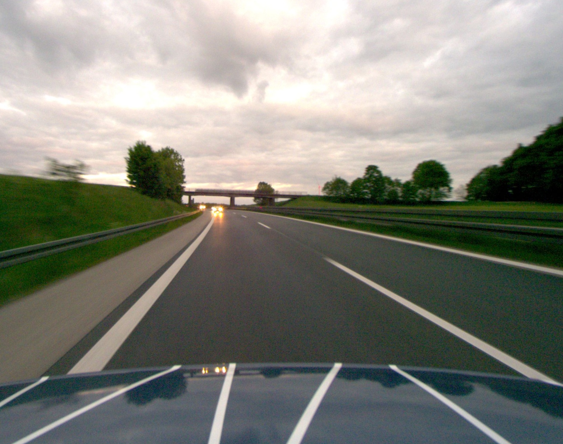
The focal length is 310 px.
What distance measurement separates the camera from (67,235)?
37.9ft

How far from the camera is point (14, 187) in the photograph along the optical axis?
13.3m

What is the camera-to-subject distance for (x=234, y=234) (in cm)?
1653

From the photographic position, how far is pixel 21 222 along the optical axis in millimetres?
10577

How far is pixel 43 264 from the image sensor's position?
237 inches

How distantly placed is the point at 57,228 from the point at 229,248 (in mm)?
7535

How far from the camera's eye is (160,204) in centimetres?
3689

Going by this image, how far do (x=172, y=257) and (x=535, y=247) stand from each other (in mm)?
9539

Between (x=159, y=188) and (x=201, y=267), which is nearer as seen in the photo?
(x=201, y=267)

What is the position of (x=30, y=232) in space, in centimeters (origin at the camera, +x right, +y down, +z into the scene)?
(-960, 43, 1055)

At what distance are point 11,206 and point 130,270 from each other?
828 cm

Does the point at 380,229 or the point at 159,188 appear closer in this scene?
the point at 380,229

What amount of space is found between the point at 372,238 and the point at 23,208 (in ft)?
49.7

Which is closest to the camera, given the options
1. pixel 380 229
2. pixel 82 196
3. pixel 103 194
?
pixel 380 229

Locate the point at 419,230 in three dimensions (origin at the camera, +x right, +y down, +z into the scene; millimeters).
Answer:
(5083, 299, 12954)

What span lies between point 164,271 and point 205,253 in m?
2.90

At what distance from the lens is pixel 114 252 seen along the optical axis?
9904 mm

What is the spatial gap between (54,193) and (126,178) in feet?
90.7

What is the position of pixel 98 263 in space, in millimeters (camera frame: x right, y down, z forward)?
(-5263, 1200, 8245)

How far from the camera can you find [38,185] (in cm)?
1581

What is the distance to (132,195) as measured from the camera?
103 ft

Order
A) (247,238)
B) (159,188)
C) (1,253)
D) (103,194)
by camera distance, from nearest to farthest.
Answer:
1. (1,253)
2. (247,238)
3. (103,194)
4. (159,188)

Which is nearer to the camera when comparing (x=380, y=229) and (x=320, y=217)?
(x=380, y=229)
